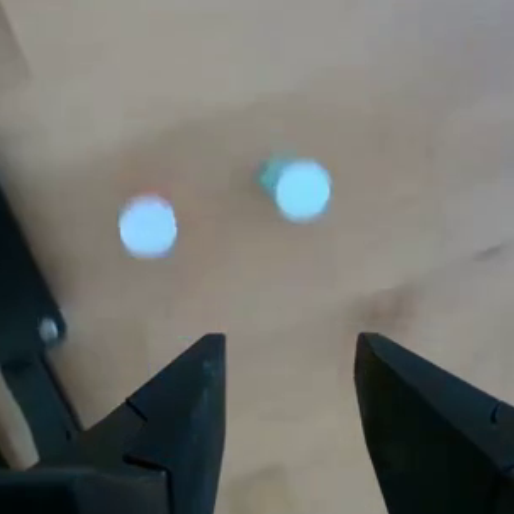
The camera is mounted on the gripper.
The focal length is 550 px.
Which direction, as seen by the camera, would carry the pale green bottle @ column 301, row 189 toward the pink bottle @ column 148, row 224 rather than away from it: left or right?
Left.
Would light from a torch held at the pink bottle @ column 148, row 224 have to travel right or left across the picture to reach the pale green bottle @ column 301, row 189?
Right.
